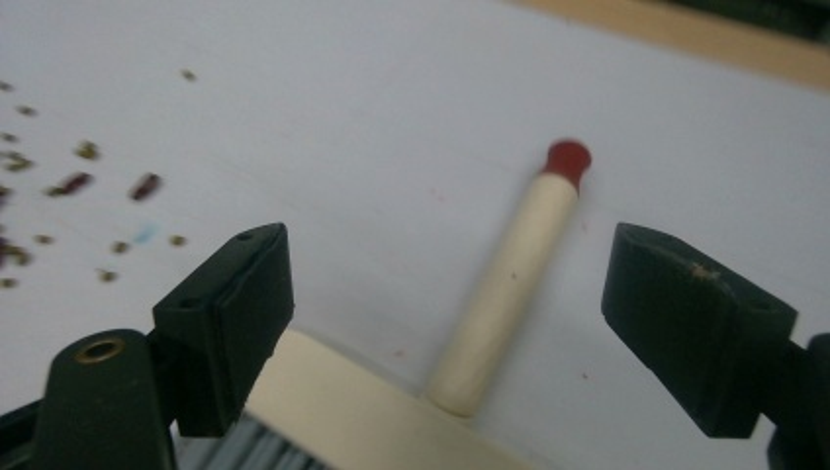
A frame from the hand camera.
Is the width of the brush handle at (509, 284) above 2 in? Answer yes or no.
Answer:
no
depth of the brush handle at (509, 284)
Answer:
about 194 mm
